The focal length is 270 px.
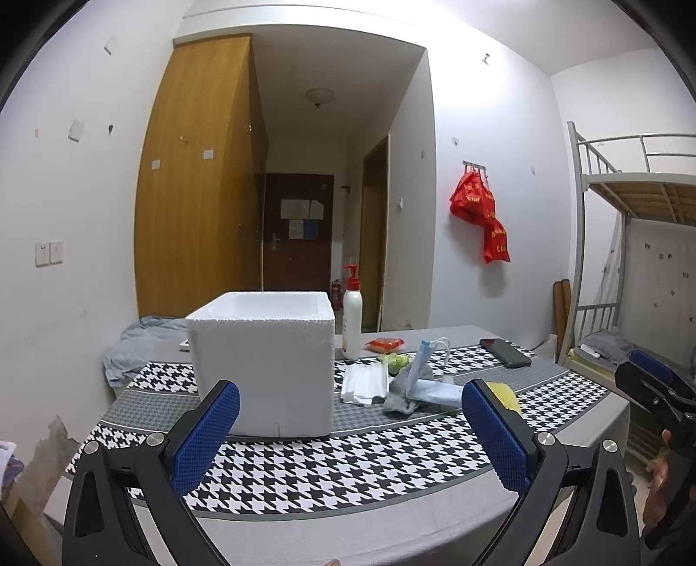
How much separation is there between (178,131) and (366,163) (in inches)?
84.20

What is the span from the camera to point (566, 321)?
1.87 meters

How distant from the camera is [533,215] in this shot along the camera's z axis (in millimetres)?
1678

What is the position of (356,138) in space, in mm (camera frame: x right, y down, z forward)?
(81, -2242, 3160)

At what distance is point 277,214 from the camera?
3739 millimetres

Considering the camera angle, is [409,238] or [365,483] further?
[409,238]

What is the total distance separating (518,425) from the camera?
7.1 cm

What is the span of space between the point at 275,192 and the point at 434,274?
3.03m

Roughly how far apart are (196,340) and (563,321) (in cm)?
266.7

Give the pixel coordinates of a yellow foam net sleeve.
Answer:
(507, 394)

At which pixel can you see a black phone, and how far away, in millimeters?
[507, 353], 558 millimeters

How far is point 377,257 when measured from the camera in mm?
3038

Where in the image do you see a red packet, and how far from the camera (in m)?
(384, 345), 0.599 m

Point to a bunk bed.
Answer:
[639, 178]

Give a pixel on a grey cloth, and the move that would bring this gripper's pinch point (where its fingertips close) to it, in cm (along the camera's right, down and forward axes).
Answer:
(400,395), offset (8.1, 11.4, 27.5)

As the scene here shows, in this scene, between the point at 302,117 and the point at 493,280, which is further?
the point at 302,117

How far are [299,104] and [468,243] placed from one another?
2.36m

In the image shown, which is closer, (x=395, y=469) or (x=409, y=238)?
(x=395, y=469)

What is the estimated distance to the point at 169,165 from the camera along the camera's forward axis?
45.93 inches

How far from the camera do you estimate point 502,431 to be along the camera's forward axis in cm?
7.2

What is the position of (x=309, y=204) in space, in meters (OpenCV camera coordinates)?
(-0.609, -1.479, 3.810)

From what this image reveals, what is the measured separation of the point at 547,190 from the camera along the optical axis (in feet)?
5.50

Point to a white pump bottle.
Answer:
[351, 320]
